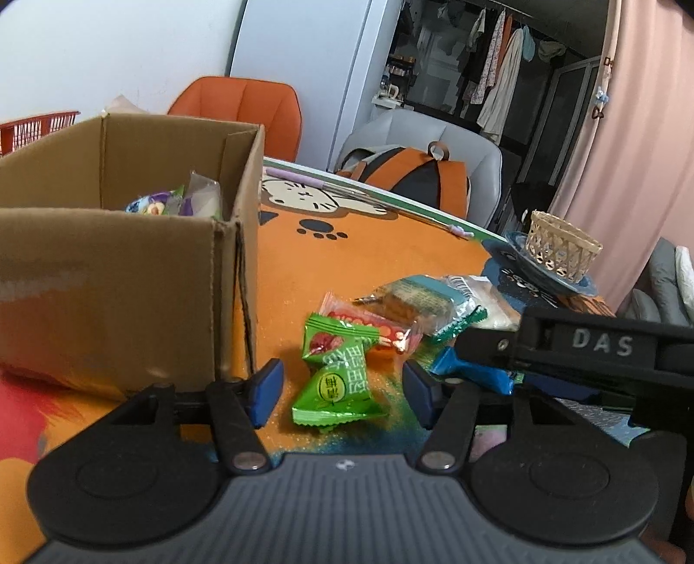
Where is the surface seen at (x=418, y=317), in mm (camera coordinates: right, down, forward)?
(47, 18, 201)

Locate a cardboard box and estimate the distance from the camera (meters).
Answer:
[130,278], 0.080 meters

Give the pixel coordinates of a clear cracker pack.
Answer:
[417, 300]

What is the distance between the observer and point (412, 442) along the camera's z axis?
0.15 m

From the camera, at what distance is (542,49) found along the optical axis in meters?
1.70

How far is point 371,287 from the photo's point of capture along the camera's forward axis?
0.27m

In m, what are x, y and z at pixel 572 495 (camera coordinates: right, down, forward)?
(0.044, 0.039, 0.040)

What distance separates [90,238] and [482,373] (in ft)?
0.64

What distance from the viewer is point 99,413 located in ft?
0.38

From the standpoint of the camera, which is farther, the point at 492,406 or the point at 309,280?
the point at 309,280

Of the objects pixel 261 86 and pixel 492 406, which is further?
pixel 261 86

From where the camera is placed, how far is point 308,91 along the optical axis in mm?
984

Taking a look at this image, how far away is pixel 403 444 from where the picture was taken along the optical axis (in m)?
0.15

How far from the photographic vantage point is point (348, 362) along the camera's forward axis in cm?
15.2

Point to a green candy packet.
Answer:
[336, 386]

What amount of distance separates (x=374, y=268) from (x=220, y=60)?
3.860 feet

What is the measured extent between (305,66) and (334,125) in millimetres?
252

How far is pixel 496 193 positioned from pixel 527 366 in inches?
29.98

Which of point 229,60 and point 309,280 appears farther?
point 229,60

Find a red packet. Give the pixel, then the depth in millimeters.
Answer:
(378, 330), 182 millimeters

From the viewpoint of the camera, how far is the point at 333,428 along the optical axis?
147 mm
